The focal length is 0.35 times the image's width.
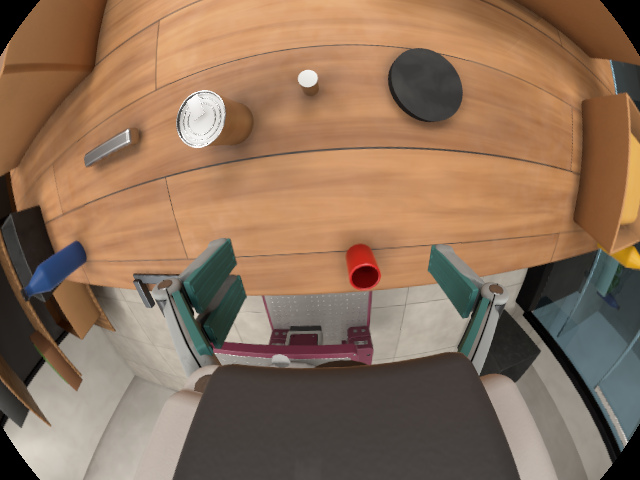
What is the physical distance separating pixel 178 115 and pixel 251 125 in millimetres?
96

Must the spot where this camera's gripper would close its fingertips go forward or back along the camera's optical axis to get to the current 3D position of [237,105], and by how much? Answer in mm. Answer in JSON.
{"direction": "forward", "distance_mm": 66}

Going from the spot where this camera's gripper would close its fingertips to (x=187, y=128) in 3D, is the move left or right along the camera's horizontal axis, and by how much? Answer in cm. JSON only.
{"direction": "left", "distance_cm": 13.9}

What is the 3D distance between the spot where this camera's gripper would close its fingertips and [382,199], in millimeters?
180

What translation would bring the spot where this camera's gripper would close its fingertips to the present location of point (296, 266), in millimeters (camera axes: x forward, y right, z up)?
(194, -43, -24)

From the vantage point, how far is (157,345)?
1.710 meters

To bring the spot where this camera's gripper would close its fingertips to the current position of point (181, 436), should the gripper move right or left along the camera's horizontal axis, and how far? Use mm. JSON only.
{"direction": "left", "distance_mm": 35}

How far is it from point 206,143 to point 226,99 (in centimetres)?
4.9

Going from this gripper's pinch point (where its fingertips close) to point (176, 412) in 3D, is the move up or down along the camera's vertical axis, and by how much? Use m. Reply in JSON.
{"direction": "down", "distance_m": 0.021}

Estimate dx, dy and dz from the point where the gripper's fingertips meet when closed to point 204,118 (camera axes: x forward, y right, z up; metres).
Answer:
(0.038, -0.118, 0.130)

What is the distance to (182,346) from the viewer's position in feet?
0.177

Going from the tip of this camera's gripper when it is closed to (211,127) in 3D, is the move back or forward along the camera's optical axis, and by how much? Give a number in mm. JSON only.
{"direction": "forward", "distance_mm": 41}

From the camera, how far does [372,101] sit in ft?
0.753

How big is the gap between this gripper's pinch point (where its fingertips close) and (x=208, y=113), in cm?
17.9

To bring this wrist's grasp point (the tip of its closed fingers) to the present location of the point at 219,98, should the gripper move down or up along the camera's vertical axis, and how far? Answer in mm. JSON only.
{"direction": "up", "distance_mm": 143}

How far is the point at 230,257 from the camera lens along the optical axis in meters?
0.123

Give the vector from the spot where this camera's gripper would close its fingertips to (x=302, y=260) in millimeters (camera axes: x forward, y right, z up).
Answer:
(190, -34, -15)

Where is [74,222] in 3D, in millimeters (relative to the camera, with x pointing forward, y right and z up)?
(305, -607, 43)

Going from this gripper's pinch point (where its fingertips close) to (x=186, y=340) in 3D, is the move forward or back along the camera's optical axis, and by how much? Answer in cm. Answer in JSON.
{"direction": "back", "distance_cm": 7.9}

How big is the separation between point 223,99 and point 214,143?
0.147ft
